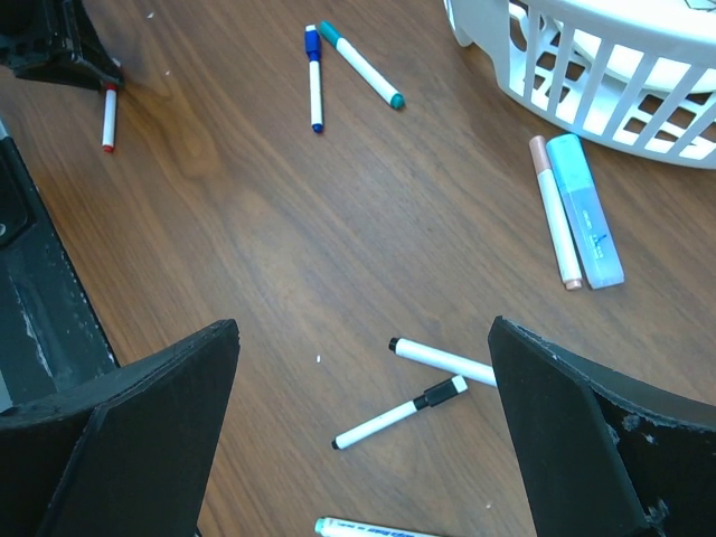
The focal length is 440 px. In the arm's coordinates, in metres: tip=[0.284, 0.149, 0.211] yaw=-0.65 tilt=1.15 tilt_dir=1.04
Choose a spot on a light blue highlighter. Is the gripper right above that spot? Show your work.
Light blue highlighter: at (587, 218)
Going straight down, the gripper lands at: (426, 362)
Gap right in the picture ~ 0.121 m
Gap up in the picture ~ 0.099 m
Picture right, in the arm's axes = (cos(yaw), sin(yaw)) = (cos(-0.65), sin(-0.65)) = (0.796, -0.605)
Picture up, in the arm's axes = (-sin(yaw), cos(yaw)) = (0.605, 0.796)
Move = gap right * picture right + gap up * picture up = 0.121 * (0.796, -0.605) + 0.099 * (0.605, 0.796) = (0.156, 0.006) m
Target = tip + move = (0.284, 0.149) + (0.156, 0.006) = (0.440, 0.155) m
Length of the move = sqrt(0.156**2 + 0.006**2) = 0.156 m
Lined up (within 0.02 m)? 0.156 >= 0.02, so no
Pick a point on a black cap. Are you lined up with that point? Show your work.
Black cap: at (442, 393)
Going straight down, the gripper lands at: (426, 362)
Gap right in the picture ~ 0.012 m
Gap up in the picture ~ -0.022 m
Picture right, in the arm's axes = (cos(yaw), sin(yaw)) = (cos(-0.65), sin(-0.65)) = (0.796, -0.605)
Picture up, in the arm's axes = (-sin(yaw), cos(yaw)) = (0.605, 0.796)
Move = gap right * picture right + gap up * picture up = 0.012 * (0.796, -0.605) + (-0.022) * (0.605, 0.796) = (-0.004, -0.025) m
Target = tip + move = (0.284, 0.149) + (-0.004, -0.025) = (0.280, 0.124) m
Length of the move = sqrt((-0.004)**2 + (-0.025)**2) = 0.025 m
Lined up (within 0.02 m)? 0.025 >= 0.02, so no
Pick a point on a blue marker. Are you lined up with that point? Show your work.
Blue marker: at (316, 95)
Going straight down, the gripper lands at: (426, 362)
Gap right in the picture ~ -0.093 m
Gap up in the picture ~ 0.242 m
Picture right, in the arm's axes = (cos(yaw), sin(yaw)) = (cos(-0.65), sin(-0.65)) = (0.796, -0.605)
Picture up, in the arm's axes = (-sin(yaw), cos(yaw)) = (0.605, 0.796)
Move = gap right * picture right + gap up * picture up = -0.093 * (0.796, -0.605) + 0.242 * (0.605, 0.796) = (0.072, 0.249) m
Target = tip + move = (0.284, 0.149) + (0.072, 0.249) = (0.356, 0.398) m
Length of the move = sqrt(0.072**2 + 0.249**2) = 0.259 m
Lined up (within 0.02 m)? 0.259 >= 0.02, so no
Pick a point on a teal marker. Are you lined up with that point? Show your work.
Teal marker: at (369, 73)
Going straight down, the gripper lands at: (426, 362)
Gap right in the picture ~ -0.042 m
Gap up in the picture ~ 0.255 m
Picture right, in the arm's axes = (cos(yaw), sin(yaw)) = (cos(-0.65), sin(-0.65)) = (0.796, -0.605)
Picture up, in the arm's axes = (-sin(yaw), cos(yaw)) = (0.605, 0.796)
Move = gap right * picture right + gap up * picture up = -0.042 * (0.796, -0.605) + 0.255 * (0.605, 0.796) = (0.121, 0.228) m
Target = tip + move = (0.284, 0.149) + (0.121, 0.228) = (0.405, 0.377) m
Length of the move = sqrt(0.121**2 + 0.228**2) = 0.258 m
Lined up (within 0.02 m)? 0.258 >= 0.02, so no
